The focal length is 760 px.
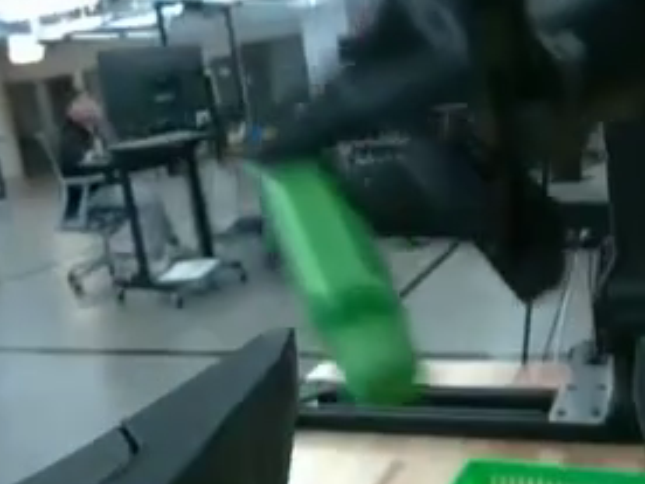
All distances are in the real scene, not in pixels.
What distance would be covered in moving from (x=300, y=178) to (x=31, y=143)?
572.3 centimetres

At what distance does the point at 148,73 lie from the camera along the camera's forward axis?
402.7 centimetres

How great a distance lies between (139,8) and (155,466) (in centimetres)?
548.8

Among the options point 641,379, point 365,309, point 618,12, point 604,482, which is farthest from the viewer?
point 604,482

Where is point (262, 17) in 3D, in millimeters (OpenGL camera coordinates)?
(-355, 1379, -4687)

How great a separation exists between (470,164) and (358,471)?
48.0cm

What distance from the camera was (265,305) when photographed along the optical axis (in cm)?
413.3

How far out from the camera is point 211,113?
4.21m

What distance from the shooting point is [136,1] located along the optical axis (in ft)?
16.97

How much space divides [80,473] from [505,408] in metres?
0.69

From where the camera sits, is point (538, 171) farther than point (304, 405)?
No

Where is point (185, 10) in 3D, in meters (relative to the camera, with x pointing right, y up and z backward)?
(-0.891, 1.532, -5.094)

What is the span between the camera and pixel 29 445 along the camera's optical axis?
3010 millimetres

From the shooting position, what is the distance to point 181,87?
161.42 inches

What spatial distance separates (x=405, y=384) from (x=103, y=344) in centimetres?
396.5

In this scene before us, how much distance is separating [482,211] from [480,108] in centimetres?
5.2

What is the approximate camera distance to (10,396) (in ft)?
11.47

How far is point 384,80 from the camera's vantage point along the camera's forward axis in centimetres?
23.6

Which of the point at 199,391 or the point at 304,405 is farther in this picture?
the point at 304,405

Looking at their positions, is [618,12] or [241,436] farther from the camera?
[618,12]

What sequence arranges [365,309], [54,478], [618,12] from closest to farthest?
1. [54,478]
2. [365,309]
3. [618,12]

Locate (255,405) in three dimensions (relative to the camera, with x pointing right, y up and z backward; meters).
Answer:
(-0.007, -0.018, -0.086)

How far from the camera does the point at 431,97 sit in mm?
222
